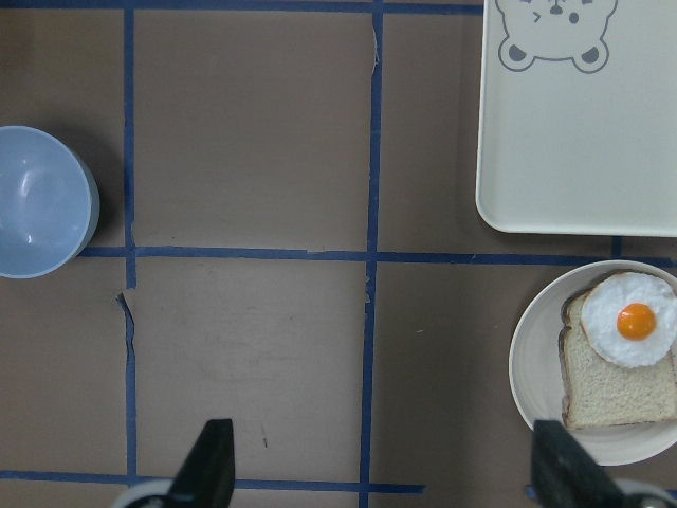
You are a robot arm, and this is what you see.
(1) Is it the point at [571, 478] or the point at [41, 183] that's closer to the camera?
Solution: the point at [571, 478]
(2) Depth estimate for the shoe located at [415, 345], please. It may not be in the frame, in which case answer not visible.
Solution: not visible
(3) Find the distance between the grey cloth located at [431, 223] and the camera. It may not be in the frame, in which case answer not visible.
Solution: not visible
